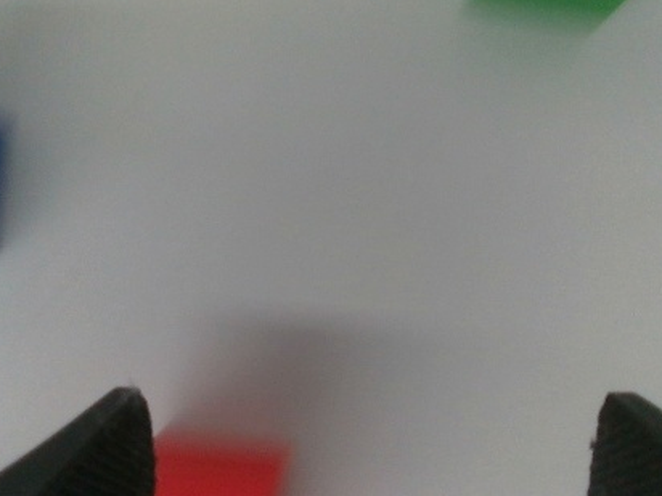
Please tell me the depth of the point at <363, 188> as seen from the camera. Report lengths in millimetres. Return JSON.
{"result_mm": 280}

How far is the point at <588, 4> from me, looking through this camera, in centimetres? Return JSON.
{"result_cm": 27.1}

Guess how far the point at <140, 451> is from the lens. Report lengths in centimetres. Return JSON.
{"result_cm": 11.2}

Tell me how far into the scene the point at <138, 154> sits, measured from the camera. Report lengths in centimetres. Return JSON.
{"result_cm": 28.1}

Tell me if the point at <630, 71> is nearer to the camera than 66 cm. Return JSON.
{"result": true}

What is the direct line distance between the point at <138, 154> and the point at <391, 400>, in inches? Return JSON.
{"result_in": 5.3}

